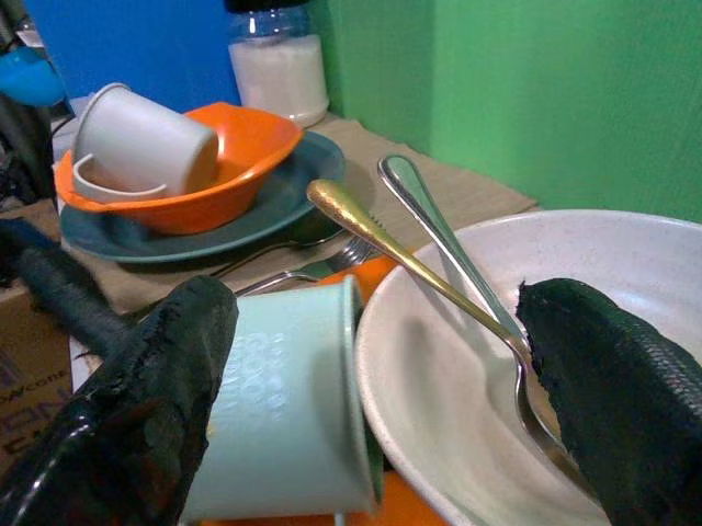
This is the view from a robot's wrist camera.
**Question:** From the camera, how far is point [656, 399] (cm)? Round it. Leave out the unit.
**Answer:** 6

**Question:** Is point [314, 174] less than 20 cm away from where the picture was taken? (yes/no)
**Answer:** no

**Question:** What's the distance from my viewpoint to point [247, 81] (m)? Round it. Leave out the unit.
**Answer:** 0.50

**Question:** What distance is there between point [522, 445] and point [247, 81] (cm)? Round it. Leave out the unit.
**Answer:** 47

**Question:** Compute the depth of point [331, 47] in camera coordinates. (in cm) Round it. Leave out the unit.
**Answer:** 50

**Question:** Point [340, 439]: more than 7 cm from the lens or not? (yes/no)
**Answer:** yes

